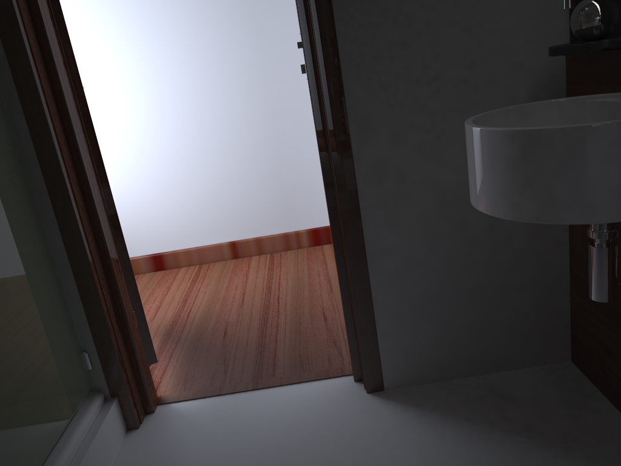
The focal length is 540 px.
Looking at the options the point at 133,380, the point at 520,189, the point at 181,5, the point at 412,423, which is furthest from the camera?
the point at 181,5

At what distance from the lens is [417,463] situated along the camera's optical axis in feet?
4.62

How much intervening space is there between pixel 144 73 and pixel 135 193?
0.68m

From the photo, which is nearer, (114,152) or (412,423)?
(412,423)

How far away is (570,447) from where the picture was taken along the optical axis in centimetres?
138

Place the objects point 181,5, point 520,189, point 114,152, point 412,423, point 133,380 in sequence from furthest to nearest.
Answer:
point 114,152 > point 181,5 > point 133,380 > point 412,423 > point 520,189

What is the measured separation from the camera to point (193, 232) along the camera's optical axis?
321 cm

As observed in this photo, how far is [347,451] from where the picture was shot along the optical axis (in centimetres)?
149

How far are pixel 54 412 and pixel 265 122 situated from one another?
6.52 feet

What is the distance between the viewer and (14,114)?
57.3 inches

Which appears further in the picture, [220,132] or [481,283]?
[220,132]

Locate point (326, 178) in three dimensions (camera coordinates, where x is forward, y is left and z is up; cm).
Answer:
(161, -5, 16)

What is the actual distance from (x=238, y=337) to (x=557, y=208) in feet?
5.23

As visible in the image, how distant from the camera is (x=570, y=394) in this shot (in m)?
1.57

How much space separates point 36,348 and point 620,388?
5.10 feet

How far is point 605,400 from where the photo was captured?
153 centimetres

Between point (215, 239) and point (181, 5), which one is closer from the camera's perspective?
point (181, 5)

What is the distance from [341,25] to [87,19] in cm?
201

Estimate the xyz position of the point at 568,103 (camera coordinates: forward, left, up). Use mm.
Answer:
(1204, -578, 290)

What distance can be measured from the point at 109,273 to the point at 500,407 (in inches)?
49.0

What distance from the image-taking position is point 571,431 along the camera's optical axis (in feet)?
4.69

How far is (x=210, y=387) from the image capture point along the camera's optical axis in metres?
1.91

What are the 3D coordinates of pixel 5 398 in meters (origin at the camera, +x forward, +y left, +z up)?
(1.24, 0.71, -0.38)
